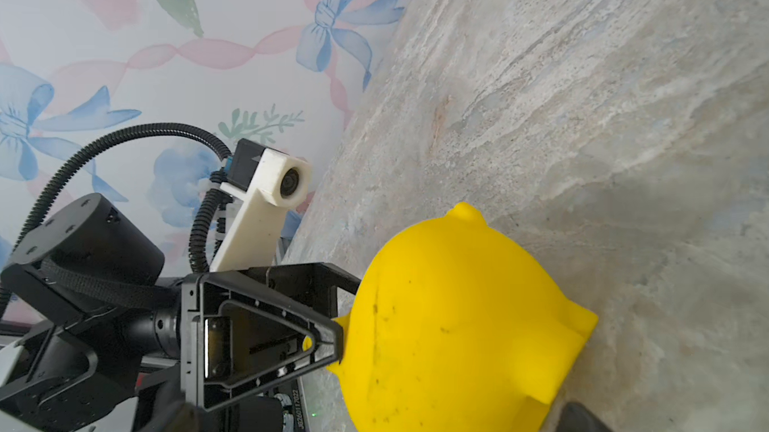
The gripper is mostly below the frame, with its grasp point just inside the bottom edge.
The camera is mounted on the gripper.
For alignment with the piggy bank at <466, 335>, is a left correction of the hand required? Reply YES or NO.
NO
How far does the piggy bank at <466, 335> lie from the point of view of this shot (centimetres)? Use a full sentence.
The depth of the piggy bank at <466, 335> is 14.7 centimeters.
